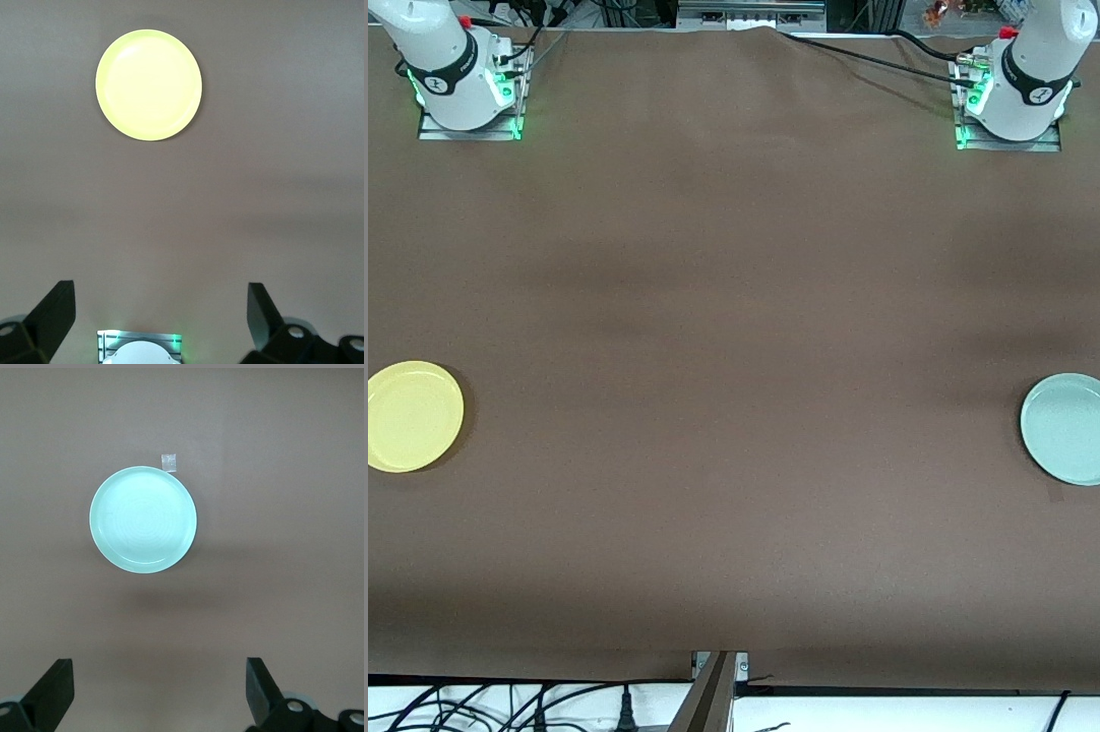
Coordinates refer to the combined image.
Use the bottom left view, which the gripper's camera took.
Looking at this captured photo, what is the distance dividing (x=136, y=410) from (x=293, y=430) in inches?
10.40

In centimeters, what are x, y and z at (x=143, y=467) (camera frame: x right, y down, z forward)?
(-6.5, -14.0, 50.1)

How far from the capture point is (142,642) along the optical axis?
0.573 meters

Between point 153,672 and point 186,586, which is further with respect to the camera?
point 153,672

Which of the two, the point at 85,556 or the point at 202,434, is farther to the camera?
the point at 85,556

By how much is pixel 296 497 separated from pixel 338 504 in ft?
0.256

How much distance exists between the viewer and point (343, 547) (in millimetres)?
538

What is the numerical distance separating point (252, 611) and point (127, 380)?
46.1 cm

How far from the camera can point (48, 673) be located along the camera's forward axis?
13.1 cm

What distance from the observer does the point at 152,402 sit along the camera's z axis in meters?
0.486

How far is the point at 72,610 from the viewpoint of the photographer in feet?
1.833

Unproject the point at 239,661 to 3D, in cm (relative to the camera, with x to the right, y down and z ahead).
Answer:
(11.4, 22.1, 58.2)

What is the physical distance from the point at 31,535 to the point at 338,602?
0.588 m

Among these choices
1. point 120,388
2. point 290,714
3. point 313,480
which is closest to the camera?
point 290,714

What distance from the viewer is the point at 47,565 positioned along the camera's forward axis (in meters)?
0.541

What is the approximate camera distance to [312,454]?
50.5 centimetres

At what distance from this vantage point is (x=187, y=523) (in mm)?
524
